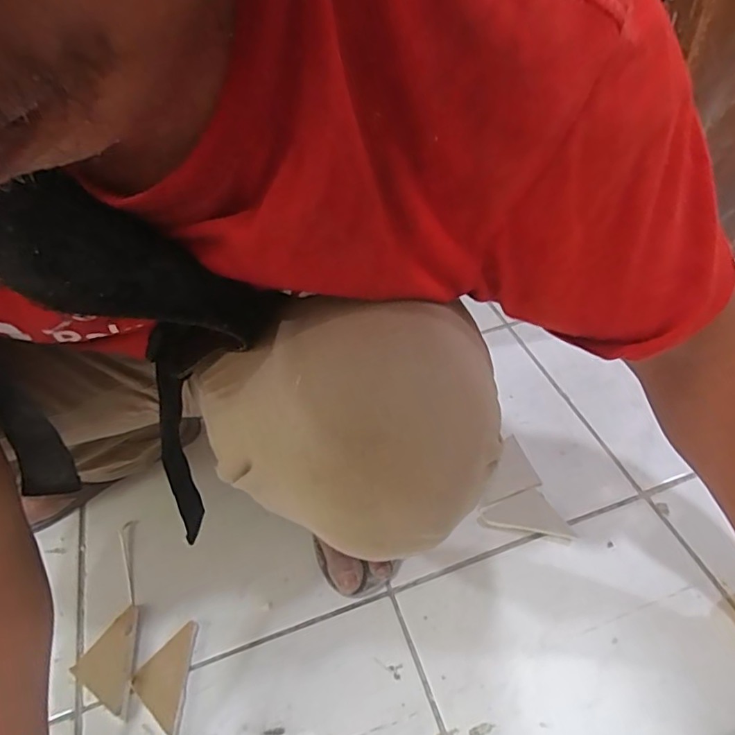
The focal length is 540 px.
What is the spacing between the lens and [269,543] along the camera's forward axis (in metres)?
0.580

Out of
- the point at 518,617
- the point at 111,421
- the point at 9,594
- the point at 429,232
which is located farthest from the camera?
the point at 518,617

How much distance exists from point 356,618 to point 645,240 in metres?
0.423

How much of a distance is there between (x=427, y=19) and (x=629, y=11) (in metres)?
0.075

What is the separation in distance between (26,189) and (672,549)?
609mm

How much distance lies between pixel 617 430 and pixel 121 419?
54.2 cm

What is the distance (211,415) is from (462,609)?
0.356 meters

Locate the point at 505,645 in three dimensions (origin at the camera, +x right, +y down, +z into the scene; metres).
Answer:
(0.126, 0.254, 0.492)

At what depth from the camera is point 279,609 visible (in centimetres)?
53.1

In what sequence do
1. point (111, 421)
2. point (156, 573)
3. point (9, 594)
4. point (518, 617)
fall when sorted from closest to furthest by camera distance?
point (9, 594), point (111, 421), point (518, 617), point (156, 573)

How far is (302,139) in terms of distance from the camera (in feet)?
0.646

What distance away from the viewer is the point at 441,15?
18.8cm

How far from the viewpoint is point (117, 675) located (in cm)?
48.8

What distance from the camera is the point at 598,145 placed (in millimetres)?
216

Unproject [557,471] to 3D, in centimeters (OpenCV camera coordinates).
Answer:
(21.7, 11.9, 61.7)

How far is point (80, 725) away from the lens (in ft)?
1.545

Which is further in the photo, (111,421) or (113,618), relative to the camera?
(113,618)

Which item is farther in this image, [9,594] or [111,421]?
[111,421]

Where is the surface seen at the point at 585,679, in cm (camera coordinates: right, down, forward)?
(18.9, 27.0, 46.6)

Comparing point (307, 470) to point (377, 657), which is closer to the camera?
point (307, 470)

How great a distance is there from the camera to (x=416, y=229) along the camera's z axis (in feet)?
0.794

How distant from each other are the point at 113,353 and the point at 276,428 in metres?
0.240

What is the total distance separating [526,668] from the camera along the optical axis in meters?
0.477
